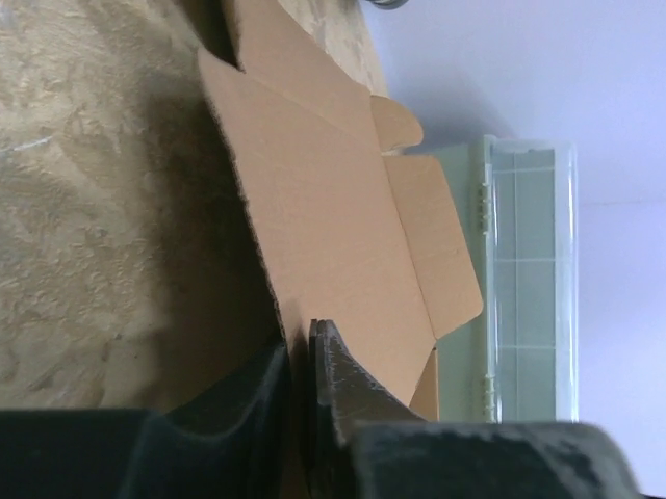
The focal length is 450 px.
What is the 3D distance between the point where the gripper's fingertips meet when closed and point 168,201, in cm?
6.5

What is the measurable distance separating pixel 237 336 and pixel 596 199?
0.89m

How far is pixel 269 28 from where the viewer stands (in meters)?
0.21

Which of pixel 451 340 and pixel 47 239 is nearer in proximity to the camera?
pixel 47 239

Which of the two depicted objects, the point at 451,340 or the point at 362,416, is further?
the point at 451,340

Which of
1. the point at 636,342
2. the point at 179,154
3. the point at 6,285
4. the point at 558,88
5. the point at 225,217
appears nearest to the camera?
the point at 6,285

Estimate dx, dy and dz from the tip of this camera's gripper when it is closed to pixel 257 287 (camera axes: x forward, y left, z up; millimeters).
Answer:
(68, 28, 7)

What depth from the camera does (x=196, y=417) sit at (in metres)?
0.08

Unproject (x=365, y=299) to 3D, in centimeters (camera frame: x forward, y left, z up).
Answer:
(25.2, -1.8, -2.8)

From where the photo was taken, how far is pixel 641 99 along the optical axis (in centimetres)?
59.1

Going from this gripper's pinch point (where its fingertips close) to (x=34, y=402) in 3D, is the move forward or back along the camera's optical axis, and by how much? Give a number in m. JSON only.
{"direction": "back", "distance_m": 0.041}

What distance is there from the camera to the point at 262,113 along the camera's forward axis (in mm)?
186

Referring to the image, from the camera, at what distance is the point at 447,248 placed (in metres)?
0.41

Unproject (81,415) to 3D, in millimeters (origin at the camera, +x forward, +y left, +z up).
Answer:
(35, 20, -13)

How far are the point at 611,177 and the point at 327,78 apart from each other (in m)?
0.71

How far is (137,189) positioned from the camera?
0.465 feet

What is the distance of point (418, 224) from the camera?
40.8cm

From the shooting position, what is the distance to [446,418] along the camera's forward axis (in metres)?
0.59

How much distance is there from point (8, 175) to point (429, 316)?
34.9cm

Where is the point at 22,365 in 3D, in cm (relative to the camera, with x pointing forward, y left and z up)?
(10.4, 7.4, -2.8)

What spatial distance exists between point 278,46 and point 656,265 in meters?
0.90

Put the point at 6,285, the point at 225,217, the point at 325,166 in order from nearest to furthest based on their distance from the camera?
the point at 6,285 < the point at 225,217 < the point at 325,166

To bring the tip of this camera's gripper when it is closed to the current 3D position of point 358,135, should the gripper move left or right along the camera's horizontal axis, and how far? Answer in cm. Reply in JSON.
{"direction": "right", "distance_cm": 2.8}

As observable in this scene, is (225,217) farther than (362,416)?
Yes

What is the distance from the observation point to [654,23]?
473 mm

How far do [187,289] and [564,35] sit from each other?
1.699 ft

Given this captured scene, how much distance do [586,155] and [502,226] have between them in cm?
29.1
